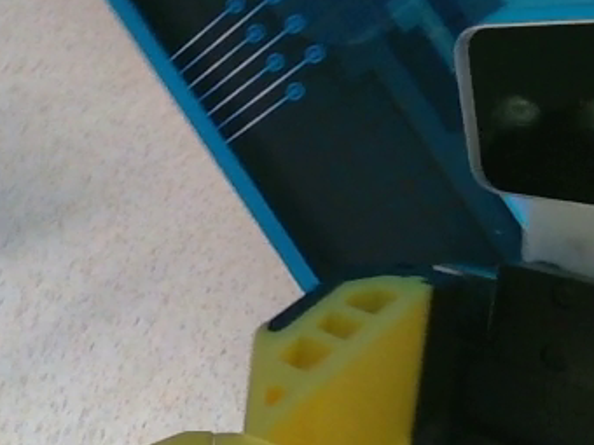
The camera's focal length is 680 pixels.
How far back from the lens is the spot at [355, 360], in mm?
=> Maybe 146 mm.
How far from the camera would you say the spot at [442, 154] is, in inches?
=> It's roughly 27 in from the lens.
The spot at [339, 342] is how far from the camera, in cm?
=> Roughly 15 cm from the viewpoint.
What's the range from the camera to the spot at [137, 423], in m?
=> Roughly 0.41 m.
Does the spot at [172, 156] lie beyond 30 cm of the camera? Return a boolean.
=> True
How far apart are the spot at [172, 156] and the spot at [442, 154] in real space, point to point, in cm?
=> Estimated: 26 cm.
